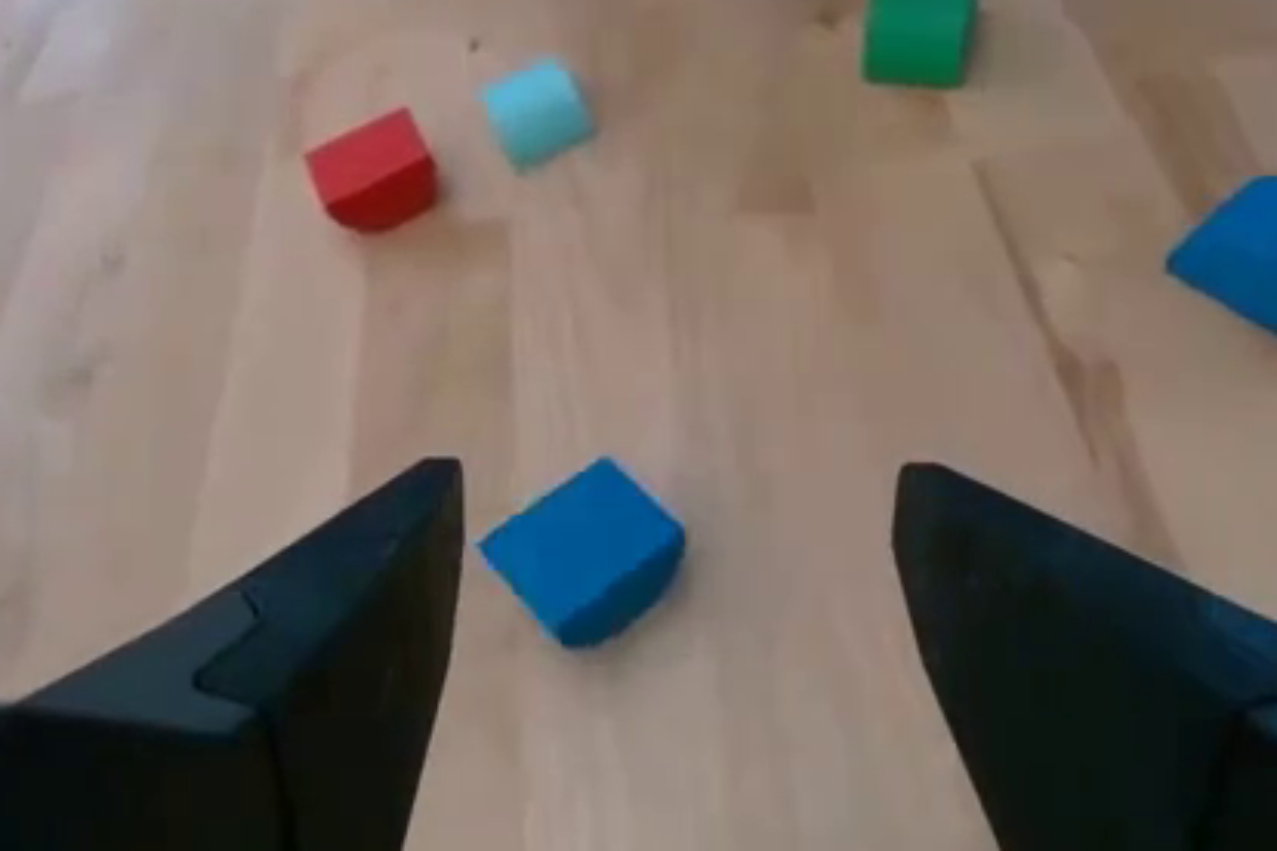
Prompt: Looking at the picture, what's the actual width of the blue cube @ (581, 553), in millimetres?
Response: around 36 millimetres

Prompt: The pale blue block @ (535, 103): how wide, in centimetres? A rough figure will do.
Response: around 3 centimetres

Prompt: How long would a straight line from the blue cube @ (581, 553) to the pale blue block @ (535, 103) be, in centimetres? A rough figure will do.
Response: around 16 centimetres

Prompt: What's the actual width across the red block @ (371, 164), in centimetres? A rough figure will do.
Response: around 4 centimetres

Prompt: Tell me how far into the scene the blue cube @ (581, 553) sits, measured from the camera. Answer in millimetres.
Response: around 226 millimetres

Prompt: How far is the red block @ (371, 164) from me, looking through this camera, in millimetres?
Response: around 321 millimetres

